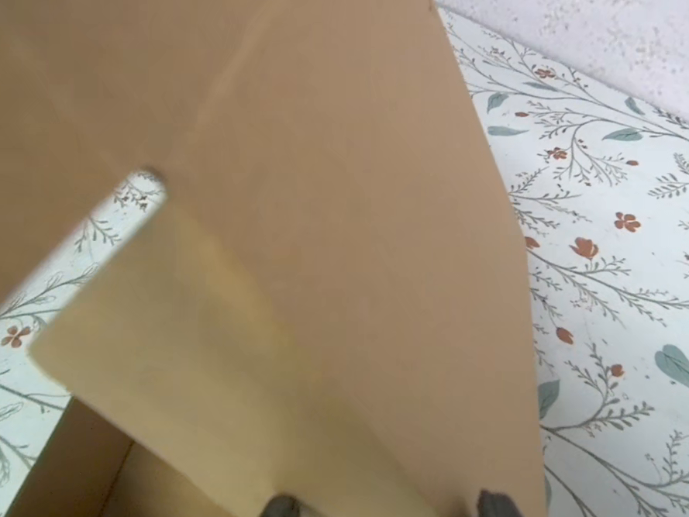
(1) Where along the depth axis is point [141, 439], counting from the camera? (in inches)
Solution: Roughly 3.8 inches
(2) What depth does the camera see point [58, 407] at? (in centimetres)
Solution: Roughly 23.9 centimetres
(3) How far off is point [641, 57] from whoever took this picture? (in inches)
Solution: Roughly 16.9 inches
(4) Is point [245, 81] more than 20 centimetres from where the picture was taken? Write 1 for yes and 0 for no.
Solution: 0
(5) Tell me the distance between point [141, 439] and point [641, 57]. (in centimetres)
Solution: Roughly 48.7 centimetres
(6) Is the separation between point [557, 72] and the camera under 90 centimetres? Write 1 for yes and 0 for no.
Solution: 1
